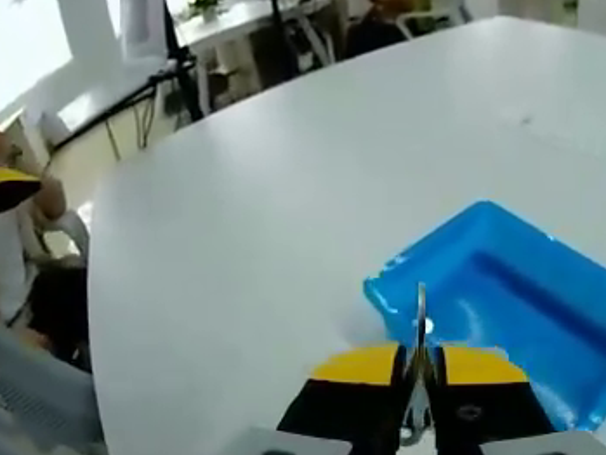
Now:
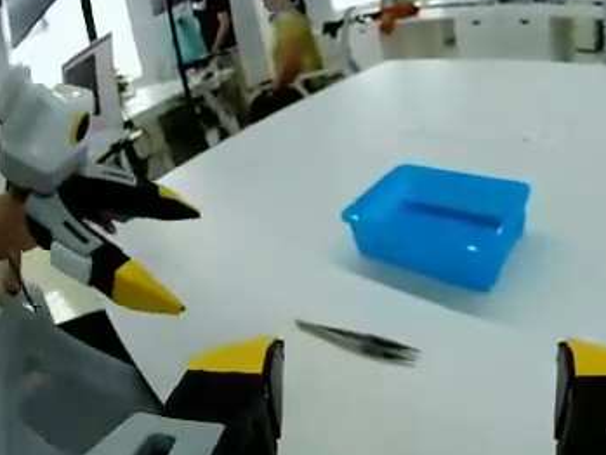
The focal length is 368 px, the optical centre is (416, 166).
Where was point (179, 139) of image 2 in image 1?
[266, 60]
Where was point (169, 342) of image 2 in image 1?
[134, 363]
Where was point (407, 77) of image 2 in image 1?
[519, 42]
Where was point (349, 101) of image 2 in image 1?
[448, 59]
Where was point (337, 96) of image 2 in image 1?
[435, 49]
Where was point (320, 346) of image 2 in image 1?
out of view
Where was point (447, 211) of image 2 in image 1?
[534, 283]
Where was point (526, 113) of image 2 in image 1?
out of view
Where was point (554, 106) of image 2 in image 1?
out of view
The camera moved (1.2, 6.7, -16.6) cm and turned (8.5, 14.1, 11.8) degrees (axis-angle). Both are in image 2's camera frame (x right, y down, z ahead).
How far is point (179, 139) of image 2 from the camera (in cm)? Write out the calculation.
In image 1: (266, 60)
Lens distortion: too large to triangulate
Depth by eye: about 242.6 cm
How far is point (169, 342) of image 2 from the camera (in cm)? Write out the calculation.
In image 1: (134, 363)
Lens distortion: too large to triangulate
Depth by eye: about 29.1 cm
